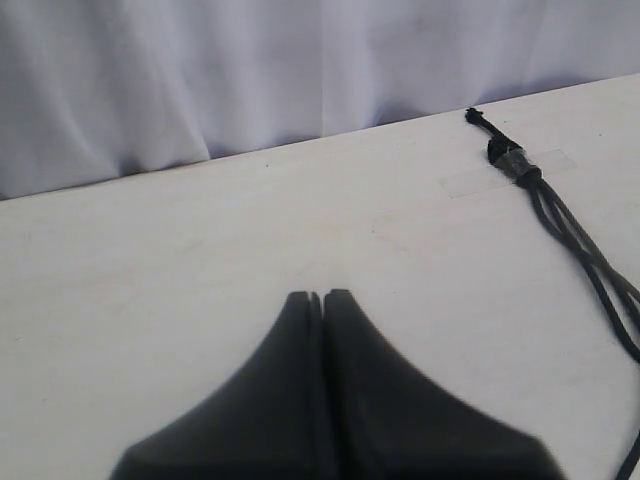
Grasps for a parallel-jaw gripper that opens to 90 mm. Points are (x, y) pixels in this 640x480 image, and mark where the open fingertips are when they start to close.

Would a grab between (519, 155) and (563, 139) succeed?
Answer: No

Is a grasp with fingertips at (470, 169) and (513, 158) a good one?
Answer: No

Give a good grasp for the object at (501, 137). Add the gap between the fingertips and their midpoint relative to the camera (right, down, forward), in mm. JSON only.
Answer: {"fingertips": [[490, 168], [531, 155]], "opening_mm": 50, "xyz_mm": [203, -59, 521]}

